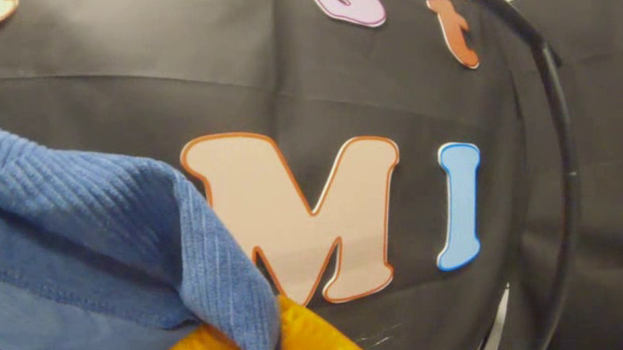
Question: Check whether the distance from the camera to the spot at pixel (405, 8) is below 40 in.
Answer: yep

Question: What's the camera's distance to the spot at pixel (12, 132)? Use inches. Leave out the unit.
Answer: 10.3

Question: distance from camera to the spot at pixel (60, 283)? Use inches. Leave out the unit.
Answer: 4.9

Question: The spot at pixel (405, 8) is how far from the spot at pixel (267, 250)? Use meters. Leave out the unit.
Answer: 0.737

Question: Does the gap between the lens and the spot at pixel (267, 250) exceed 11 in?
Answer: yep

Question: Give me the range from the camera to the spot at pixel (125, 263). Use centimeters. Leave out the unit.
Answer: 13.6

